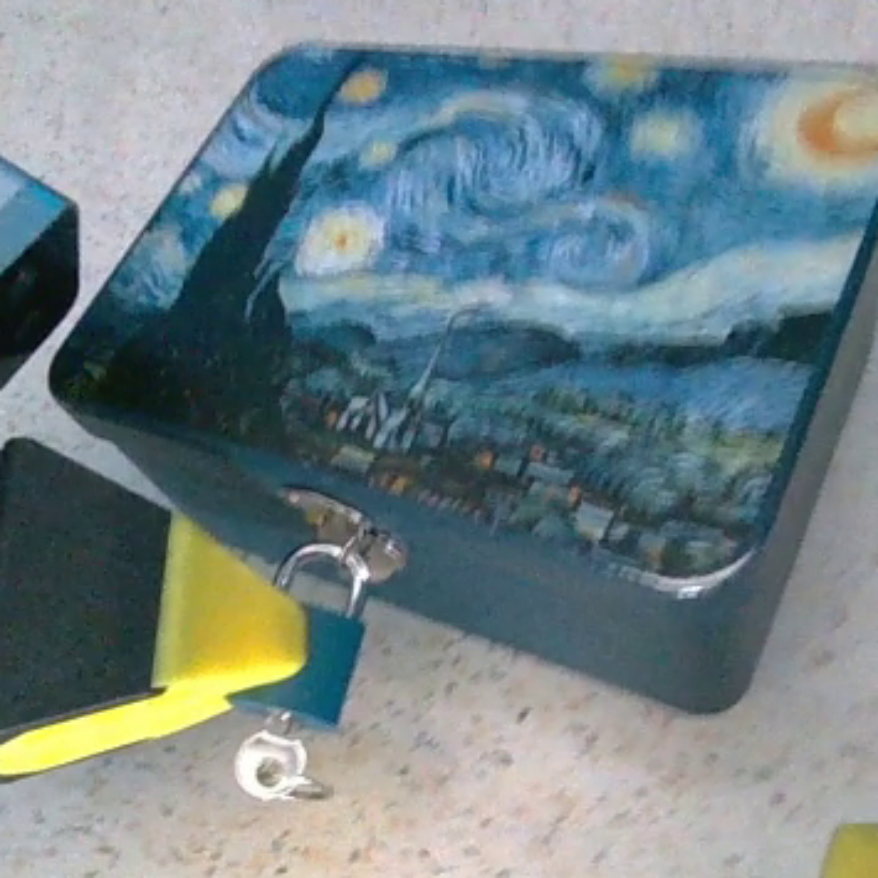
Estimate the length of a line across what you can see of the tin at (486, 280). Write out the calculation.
Real size ≈ 14.1 cm
Edges: (377, 596), (564, 56)
Size in the image = √((564 − 377)² + (596 − 56)²) = 571 px
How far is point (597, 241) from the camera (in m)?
0.20
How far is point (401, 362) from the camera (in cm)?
20.5
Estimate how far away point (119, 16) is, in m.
0.47
